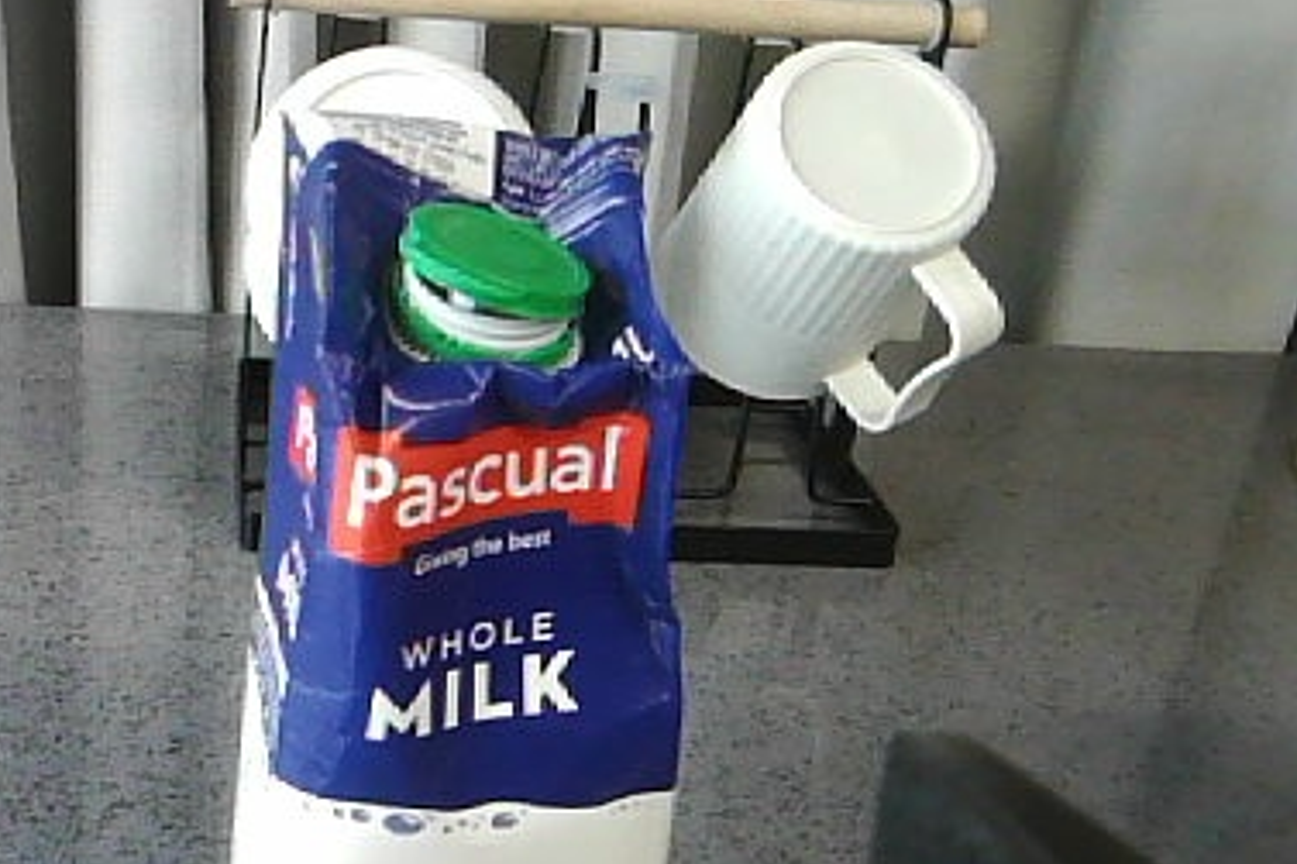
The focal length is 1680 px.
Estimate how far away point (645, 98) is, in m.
0.560
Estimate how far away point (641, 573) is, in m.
0.271
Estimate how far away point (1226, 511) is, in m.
0.642
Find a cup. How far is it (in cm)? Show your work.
Pixel: (844, 191)
Opposite edges: (758, 394), (958, 93)
Size in the image = sqrt((958 - 758)**2 + (394 - 93)**2) = 361 px
True size ~ 11.4 cm
Distance = focal length * true size / size in the image = 1680 * 11.4 / 361 = 53.1 cm
